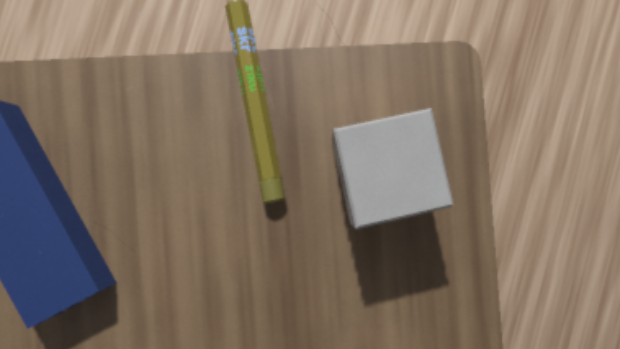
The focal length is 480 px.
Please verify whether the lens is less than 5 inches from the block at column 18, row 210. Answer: no
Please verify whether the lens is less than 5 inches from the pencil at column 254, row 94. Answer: no
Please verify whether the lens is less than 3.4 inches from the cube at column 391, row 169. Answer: no
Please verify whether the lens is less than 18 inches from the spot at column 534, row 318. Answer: yes
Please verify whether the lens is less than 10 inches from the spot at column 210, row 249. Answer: yes
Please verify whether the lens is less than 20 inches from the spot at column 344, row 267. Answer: yes
